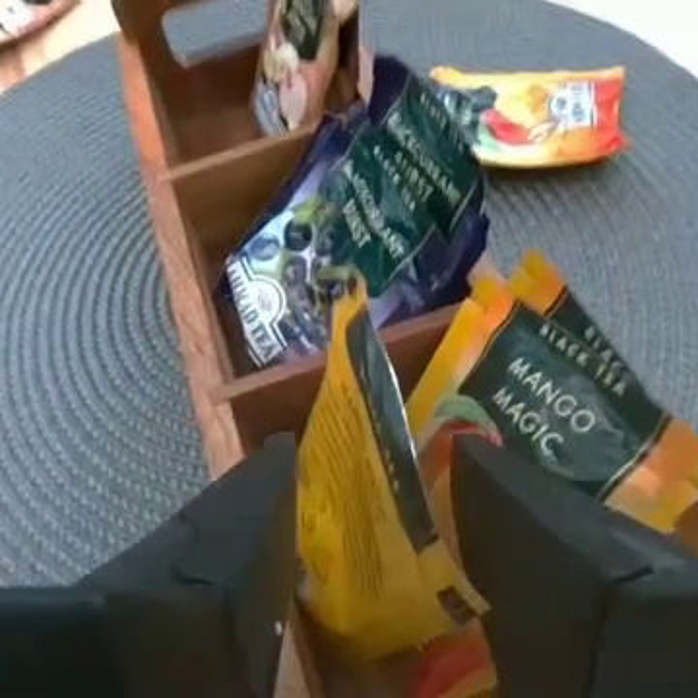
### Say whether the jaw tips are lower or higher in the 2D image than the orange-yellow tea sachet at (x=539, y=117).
In the 2D image, the jaw tips appear lower than the orange-yellow tea sachet at (x=539, y=117).

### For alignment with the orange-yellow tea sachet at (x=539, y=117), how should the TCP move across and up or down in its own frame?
It's 7.1 centimetres right and 5.6 centimetres up.

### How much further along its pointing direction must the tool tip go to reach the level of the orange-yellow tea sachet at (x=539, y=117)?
It's 15.4 centimetres.

